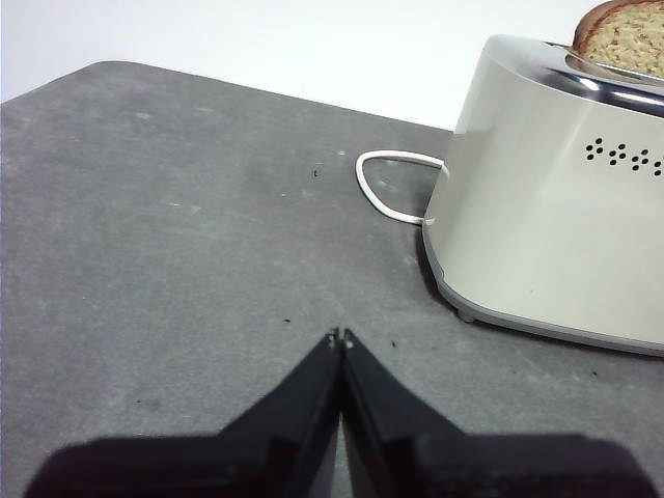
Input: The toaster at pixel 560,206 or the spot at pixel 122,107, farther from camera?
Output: spot at pixel 122,107
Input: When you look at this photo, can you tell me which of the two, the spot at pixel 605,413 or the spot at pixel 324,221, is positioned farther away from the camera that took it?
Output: spot at pixel 324,221
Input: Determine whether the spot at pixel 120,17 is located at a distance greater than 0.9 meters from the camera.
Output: No.
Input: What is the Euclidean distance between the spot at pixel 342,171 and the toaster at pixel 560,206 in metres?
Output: 0.287
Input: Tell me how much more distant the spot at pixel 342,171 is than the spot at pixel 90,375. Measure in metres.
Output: 0.280
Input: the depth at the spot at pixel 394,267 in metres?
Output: 0.392
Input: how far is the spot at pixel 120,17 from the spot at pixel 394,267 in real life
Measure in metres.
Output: 0.568
